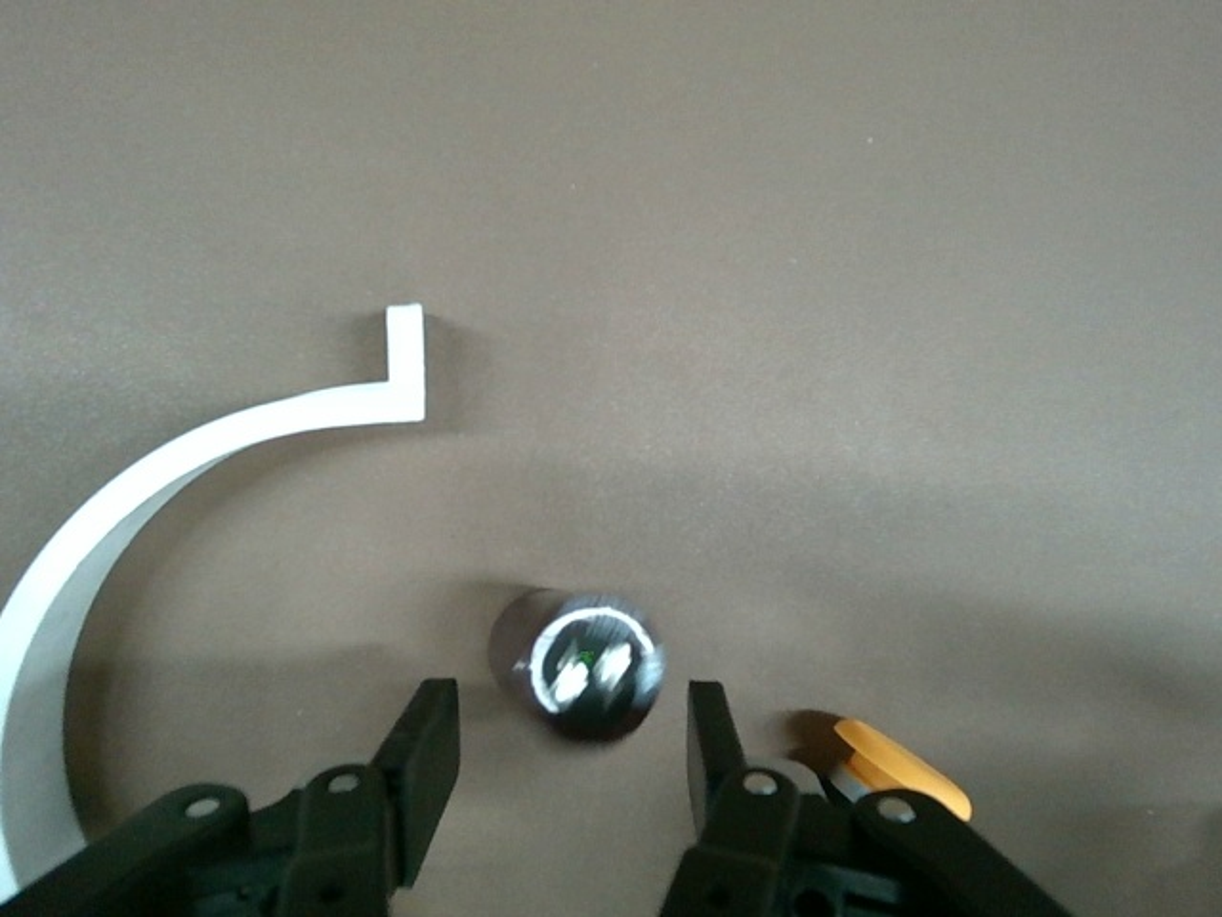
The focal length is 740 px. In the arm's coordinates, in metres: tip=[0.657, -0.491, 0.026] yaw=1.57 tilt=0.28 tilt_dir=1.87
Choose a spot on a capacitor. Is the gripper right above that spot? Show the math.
Capacitor: pixel (577, 661)
Spot straight below the gripper: (550, 709)
Offset right in the image ≈ -0.002 m
Offset up in the image ≈ 0.024 m
Image right, in the arm's axes = (cos(yaw), sin(yaw)) = (cos(1.57), sin(1.57)) = (0.001, 1.000)
Image up, in the arm's axes = (-sin(yaw), cos(yaw)) = (-1.000, 0.001)
Move = offset right × image right + offset up × image up = -0.002 × (0.001, 1.000) + 0.024 × (-1.000, 0.001) = (-0.024, -0.002) m
New position = tip + move = (0.657, -0.491) + (-0.024, -0.002) = (0.633, -0.493) m
Distance to move = √((-0.024)² + (-0.002)²) = 0.024 m
Lined up (within 0.02 m)? 0.024 ≥ 0.02, so no
